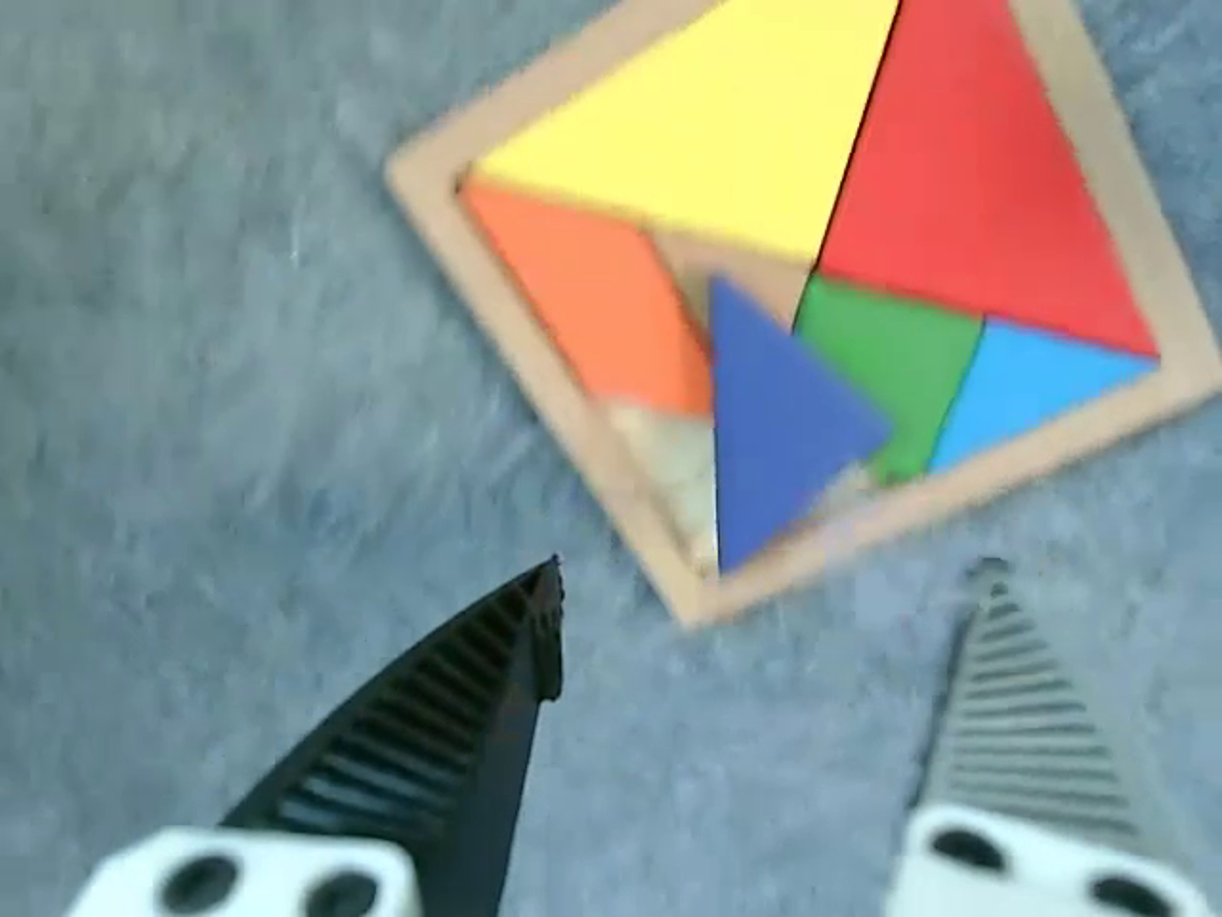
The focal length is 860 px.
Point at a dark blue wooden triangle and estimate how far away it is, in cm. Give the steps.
Position in the image: (783, 430)
Edge pixels: (715, 423), (885, 417)
Apparent size = sqrt((885 - 715)^2 + (423 - 417)^2) = 170 px
True size: about 3.4 cm
Depth = focal length * true size / apparent size = 860 * 3.4 / 170 = 17.2 cm
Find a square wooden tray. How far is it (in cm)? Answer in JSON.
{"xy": [577, 409], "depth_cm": 18.0}
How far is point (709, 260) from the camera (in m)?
0.165
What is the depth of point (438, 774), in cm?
9.0
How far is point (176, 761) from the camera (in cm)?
23.0
